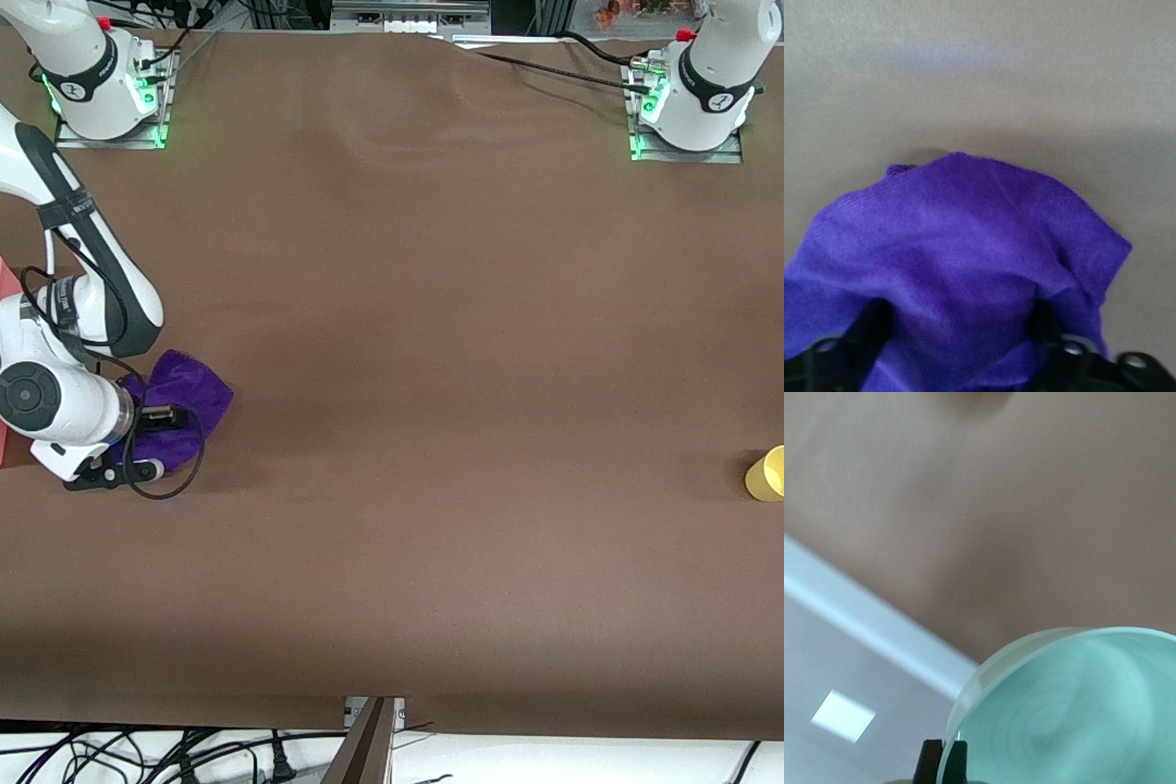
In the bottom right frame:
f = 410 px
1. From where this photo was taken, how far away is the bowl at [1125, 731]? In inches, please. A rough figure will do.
approximately 8 inches
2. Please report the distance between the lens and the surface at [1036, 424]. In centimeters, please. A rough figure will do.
approximately 32 centimeters
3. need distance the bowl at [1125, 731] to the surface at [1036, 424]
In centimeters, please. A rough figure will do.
approximately 23 centimeters
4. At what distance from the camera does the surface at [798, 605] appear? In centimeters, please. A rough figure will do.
approximately 33 centimeters
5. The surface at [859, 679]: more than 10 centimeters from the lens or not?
yes
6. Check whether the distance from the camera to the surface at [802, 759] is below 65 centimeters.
yes
